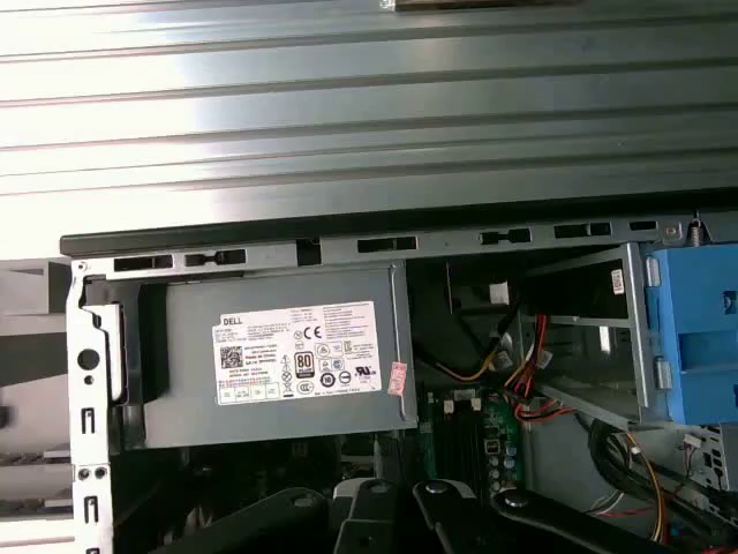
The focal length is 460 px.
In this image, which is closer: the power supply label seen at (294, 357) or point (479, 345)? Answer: The power supply label seen at (294, 357)
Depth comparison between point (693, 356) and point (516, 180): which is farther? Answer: Point (516, 180)
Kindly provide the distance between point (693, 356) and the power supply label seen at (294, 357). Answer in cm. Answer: 18.5 cm
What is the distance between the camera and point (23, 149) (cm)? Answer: 38.0 cm
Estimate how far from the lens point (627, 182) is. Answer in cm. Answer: 38.4 cm
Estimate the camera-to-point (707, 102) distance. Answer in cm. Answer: 39.0 cm
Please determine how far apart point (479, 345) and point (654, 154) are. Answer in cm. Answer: 22.5 cm
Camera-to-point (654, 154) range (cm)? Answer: 38.6 cm
